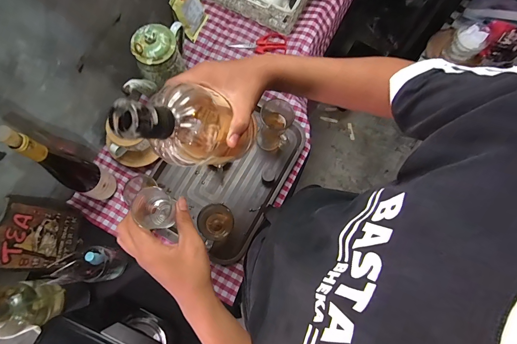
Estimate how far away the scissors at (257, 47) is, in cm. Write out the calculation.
Edges: (227, 44), (286, 42)
True span across the view ≈ 16.1 cm
Span in pixels = √((286 - 227)² + (44 - 42)²) = 59 px
Focal length ≈ 300 px
Distance from the camera = focal length × true span / span in pixels = 300 × 16.1 / 59 = 81.9 cm
